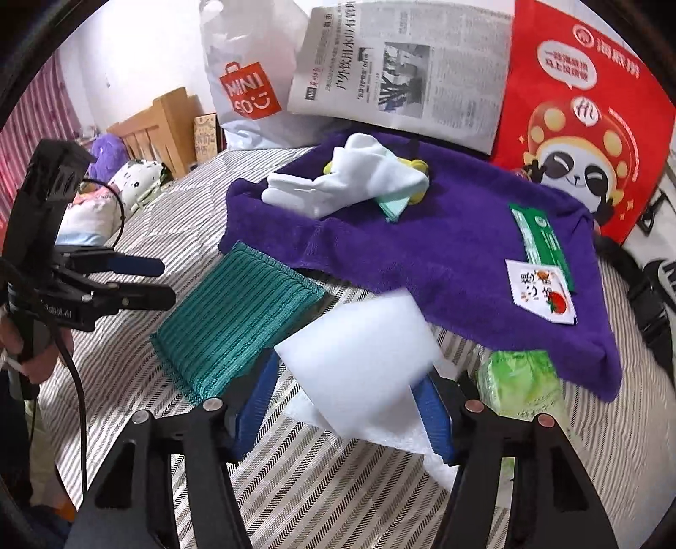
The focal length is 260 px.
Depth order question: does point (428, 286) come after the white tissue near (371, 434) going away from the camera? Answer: yes
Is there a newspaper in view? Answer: Yes, at the back.
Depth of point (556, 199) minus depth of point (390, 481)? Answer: 10.5 centimetres
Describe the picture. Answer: A gripper reaches around a white block on a striped bed cover, with a purple cloth, a green textured pad, small packets, a newspaper, and white and red bags around it, and another handheld gripper at the left.
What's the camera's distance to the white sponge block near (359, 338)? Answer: 9.1 centimetres
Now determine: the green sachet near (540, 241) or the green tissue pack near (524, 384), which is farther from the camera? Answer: the green sachet
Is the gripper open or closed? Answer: The gripper is open, with its jaws apart around a white block.
